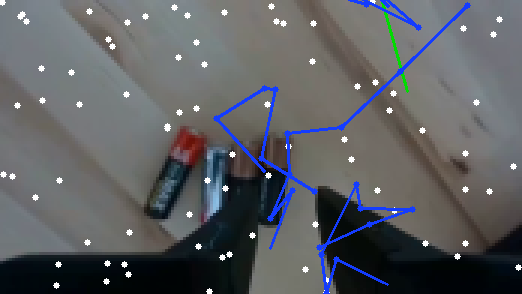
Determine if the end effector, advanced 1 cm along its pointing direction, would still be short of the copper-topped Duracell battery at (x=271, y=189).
yes

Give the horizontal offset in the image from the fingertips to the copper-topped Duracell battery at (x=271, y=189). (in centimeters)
0.7 cm left

